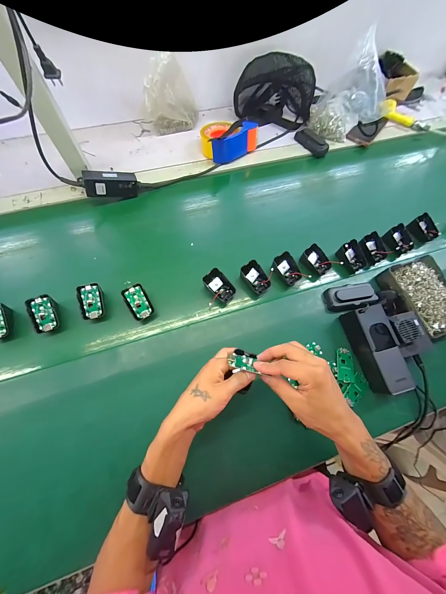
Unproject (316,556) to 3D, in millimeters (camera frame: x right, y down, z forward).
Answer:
(92, 255, 223)

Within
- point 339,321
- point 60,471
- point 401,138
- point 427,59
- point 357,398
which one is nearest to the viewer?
point 60,471

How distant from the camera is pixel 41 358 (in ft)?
1.471

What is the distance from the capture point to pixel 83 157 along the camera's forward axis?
0.518 metres

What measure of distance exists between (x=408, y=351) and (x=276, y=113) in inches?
31.86

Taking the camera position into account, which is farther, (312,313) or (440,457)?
(440,457)

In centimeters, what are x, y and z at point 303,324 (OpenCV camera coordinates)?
(17.1, 5.8, 47.9)

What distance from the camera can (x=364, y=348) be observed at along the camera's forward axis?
42.8 cm

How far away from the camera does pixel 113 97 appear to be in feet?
2.193

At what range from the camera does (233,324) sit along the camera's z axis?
45.6 cm

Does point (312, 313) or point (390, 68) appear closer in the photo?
point (312, 313)

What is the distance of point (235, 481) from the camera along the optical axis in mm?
363

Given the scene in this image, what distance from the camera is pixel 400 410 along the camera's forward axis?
43.0cm

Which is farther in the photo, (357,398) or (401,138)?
(401,138)

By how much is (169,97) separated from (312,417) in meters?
0.812

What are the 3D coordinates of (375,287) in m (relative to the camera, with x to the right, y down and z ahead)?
(0.348, -0.022, 0.517)

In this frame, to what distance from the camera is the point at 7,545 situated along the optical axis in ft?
1.080

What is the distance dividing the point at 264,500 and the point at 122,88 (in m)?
1.031

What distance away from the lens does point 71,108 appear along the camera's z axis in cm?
64.7

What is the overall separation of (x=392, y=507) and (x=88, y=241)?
756 mm

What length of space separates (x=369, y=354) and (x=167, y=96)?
2.618 ft

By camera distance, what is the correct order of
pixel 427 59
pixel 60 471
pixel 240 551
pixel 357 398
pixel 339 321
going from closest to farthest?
pixel 240 551
pixel 60 471
pixel 357 398
pixel 339 321
pixel 427 59

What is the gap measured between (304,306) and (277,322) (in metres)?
0.073
